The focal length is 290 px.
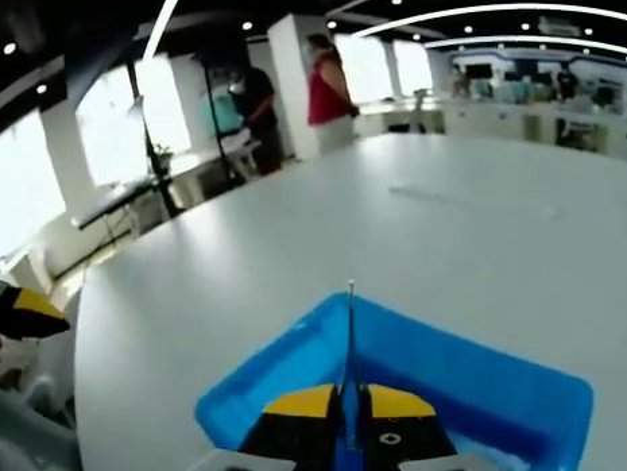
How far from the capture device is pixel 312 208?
0.50 m

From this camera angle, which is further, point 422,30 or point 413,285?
point 422,30

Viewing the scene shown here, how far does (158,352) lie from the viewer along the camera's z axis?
0.25 metres

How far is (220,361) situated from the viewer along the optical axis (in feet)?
0.73

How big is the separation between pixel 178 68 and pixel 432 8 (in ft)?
12.97

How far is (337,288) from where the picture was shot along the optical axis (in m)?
0.28

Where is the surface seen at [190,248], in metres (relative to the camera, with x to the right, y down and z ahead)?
(-0.217, 0.022, 0.473)

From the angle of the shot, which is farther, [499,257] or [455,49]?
[455,49]

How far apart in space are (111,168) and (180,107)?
1.29 m

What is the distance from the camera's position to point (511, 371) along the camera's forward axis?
0.10 m

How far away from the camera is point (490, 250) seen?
0.885ft

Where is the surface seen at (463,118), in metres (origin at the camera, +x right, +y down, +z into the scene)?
(1.271, -1.045, 2.100)

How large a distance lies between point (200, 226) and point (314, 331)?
1.541ft

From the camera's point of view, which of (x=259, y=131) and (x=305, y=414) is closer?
(x=305, y=414)

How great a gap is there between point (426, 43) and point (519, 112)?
14.199 feet

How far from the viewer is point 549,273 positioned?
20.9cm

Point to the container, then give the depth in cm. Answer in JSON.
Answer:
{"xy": [487, 392], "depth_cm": 11.3}

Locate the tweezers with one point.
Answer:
[348,336]

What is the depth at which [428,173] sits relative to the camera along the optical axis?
554 millimetres
